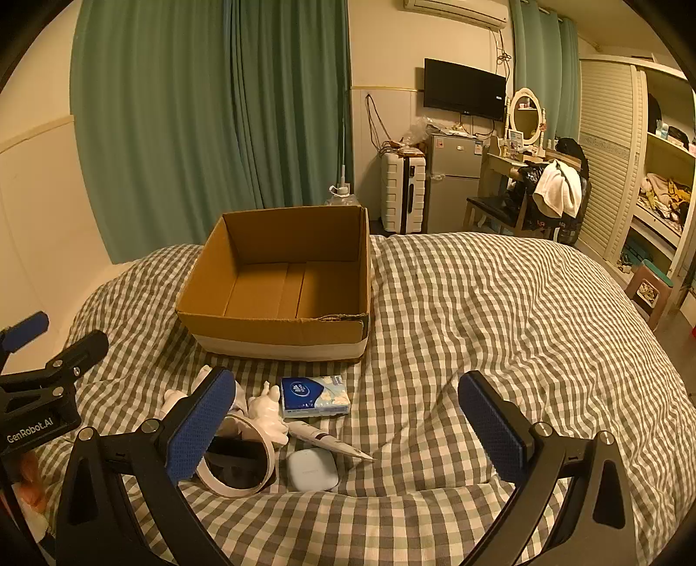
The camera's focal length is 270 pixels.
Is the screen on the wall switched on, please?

No, the screen is dark and appears to be off.

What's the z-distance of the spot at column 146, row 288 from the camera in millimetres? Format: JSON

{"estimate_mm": 363}

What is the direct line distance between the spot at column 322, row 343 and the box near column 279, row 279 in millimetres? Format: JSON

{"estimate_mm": 175}

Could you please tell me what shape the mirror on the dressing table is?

The mirror is oval.

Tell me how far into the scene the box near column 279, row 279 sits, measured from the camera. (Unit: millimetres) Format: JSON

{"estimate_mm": 417}

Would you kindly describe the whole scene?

This is a bedroom seen from above a bed with a checked cover, where an open cardboard box sits near a tissue packet and a few other small items. Behind the bed are green curtains, a suitcase, a small fridge, a wall-mounted screen and a dressing table, with an open wardrobe on the right. Dark gripper jaws with blue pads reach in from the bottom of the view.

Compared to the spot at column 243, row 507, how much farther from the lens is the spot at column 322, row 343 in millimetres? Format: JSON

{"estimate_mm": 127}

